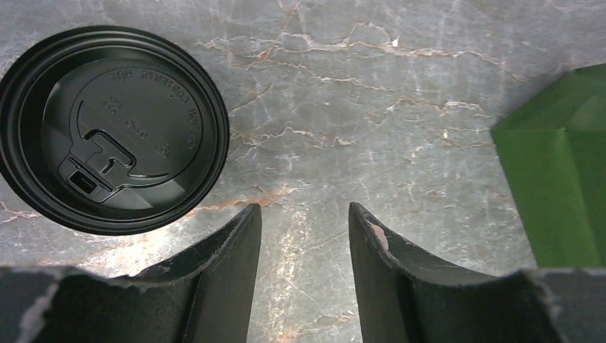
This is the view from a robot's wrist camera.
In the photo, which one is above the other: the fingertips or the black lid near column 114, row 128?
the black lid near column 114, row 128

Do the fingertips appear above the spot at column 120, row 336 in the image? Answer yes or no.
yes

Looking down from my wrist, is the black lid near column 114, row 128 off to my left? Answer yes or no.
yes

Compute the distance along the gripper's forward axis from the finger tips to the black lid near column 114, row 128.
2.7cm

